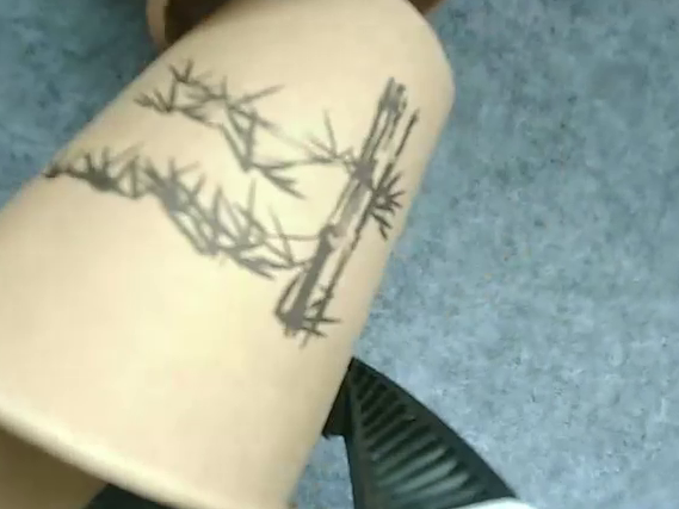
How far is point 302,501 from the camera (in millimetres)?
143

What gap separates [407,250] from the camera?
15.3 cm

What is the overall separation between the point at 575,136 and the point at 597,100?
0.049 ft

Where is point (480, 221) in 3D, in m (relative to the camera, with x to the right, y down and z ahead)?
(0.042, -0.010, 0.160)

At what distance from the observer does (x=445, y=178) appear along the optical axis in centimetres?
15.8

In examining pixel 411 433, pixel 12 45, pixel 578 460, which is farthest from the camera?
pixel 578 460

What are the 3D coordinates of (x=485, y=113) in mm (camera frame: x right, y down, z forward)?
(44, -43, 162)

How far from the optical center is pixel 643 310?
6.81 inches

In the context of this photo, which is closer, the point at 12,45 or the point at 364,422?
the point at 364,422

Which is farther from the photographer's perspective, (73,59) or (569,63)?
(569,63)

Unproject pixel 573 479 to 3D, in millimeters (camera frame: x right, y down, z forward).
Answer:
(72, 69, 164)

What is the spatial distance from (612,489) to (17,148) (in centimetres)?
19.3

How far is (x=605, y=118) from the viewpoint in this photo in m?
0.17

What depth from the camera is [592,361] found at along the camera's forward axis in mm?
167

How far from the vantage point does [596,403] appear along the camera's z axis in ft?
0.55

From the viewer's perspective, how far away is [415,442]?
0.10 metres

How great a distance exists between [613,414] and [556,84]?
0.348 feet

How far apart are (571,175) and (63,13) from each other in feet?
0.49

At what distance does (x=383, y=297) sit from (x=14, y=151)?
98 mm

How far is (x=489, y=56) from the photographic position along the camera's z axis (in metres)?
0.16

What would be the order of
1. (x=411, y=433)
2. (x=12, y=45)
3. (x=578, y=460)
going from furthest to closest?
(x=578, y=460) → (x=12, y=45) → (x=411, y=433)

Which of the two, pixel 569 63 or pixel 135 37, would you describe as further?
pixel 569 63

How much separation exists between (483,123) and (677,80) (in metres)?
0.08
